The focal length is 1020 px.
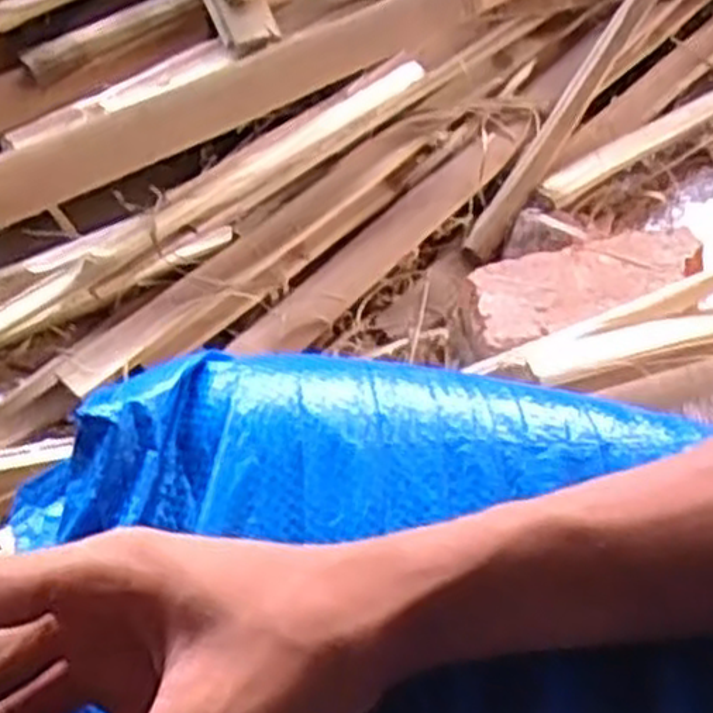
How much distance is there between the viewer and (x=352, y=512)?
0.399 m

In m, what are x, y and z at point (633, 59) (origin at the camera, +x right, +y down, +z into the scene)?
(0.210, -0.225, 0.742)

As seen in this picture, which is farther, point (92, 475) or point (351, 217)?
point (351, 217)

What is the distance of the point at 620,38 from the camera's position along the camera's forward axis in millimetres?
724

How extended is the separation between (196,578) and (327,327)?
34.4 cm

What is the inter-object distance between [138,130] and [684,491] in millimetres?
361

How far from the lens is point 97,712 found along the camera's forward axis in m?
0.350

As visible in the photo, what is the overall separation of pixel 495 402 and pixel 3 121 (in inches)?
16.12

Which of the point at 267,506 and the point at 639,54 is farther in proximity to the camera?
the point at 639,54

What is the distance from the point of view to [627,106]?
740 mm

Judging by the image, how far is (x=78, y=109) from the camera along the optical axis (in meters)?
0.618

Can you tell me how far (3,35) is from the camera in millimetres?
679

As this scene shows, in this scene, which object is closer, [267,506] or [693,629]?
[693,629]

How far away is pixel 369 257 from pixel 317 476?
282mm

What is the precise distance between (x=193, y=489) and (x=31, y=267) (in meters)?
0.295

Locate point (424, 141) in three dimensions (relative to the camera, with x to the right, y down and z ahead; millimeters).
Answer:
(47, -149, 695)

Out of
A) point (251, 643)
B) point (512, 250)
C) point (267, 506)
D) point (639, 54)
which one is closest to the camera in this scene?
point (251, 643)

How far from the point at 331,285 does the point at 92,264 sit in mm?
143

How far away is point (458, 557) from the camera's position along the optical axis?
331 mm

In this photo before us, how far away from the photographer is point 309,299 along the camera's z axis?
644 mm

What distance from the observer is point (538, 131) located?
0.700m

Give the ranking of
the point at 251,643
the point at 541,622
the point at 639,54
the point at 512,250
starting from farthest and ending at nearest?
the point at 639,54 → the point at 512,250 → the point at 541,622 → the point at 251,643

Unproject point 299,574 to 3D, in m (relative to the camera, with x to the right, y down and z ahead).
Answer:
(-0.016, 0.065, 0.323)
